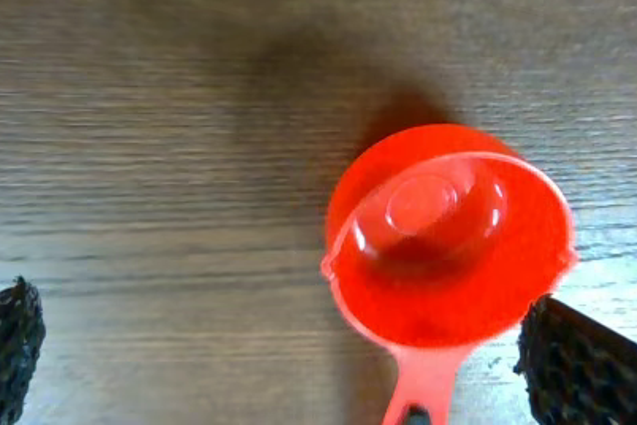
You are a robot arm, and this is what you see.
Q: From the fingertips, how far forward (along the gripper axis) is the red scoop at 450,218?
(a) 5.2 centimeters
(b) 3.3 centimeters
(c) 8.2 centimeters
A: a
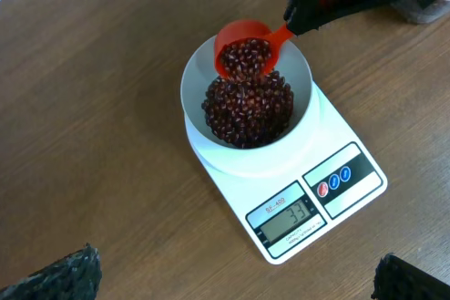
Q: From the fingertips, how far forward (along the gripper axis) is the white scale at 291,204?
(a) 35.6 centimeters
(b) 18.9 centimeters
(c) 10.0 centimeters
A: b
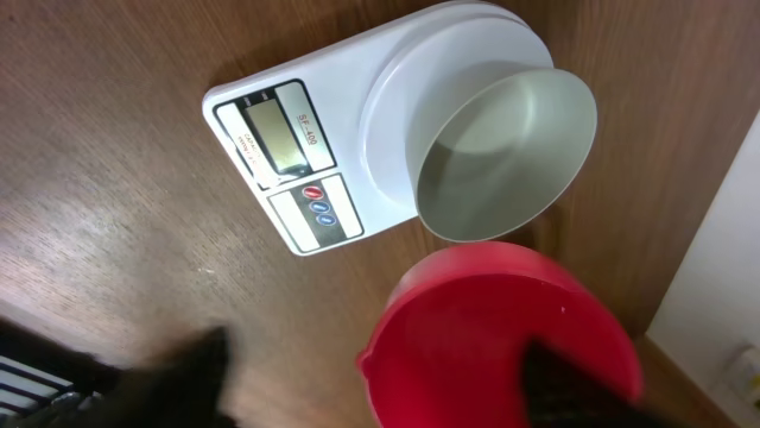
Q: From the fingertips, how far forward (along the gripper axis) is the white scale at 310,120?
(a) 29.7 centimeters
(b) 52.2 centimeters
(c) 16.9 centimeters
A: c
